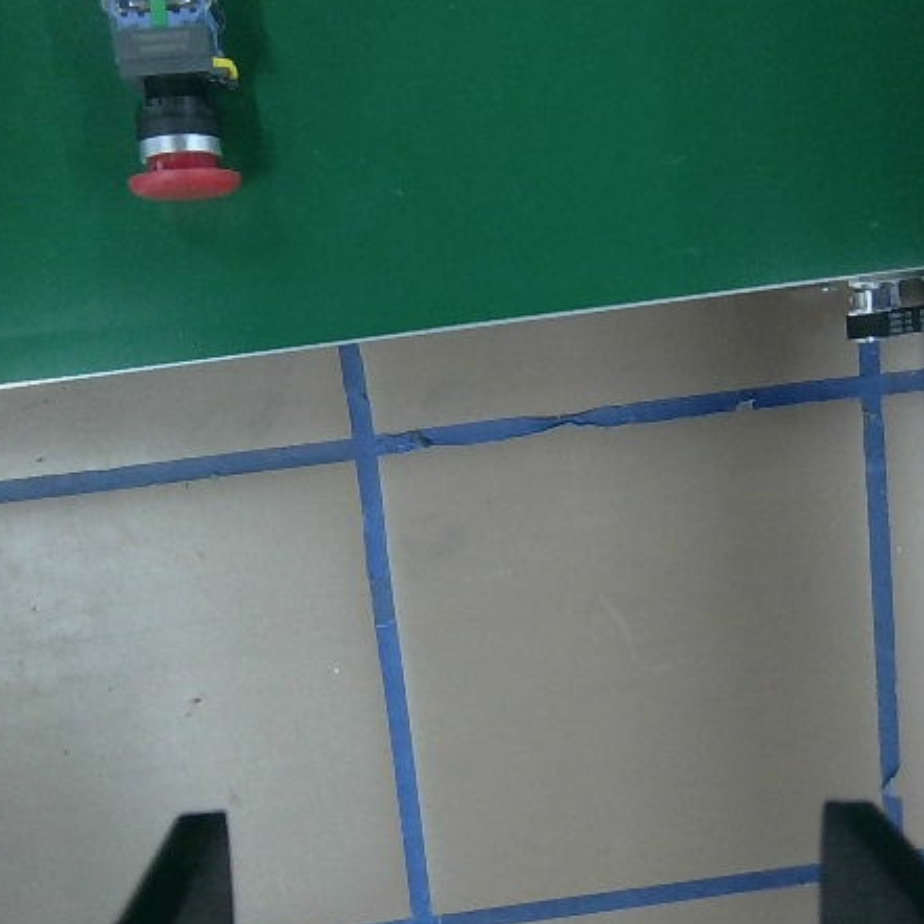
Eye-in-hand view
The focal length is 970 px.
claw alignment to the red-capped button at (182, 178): 10.5 cm left, 14.1 cm up
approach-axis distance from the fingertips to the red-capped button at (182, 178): 19.8 cm
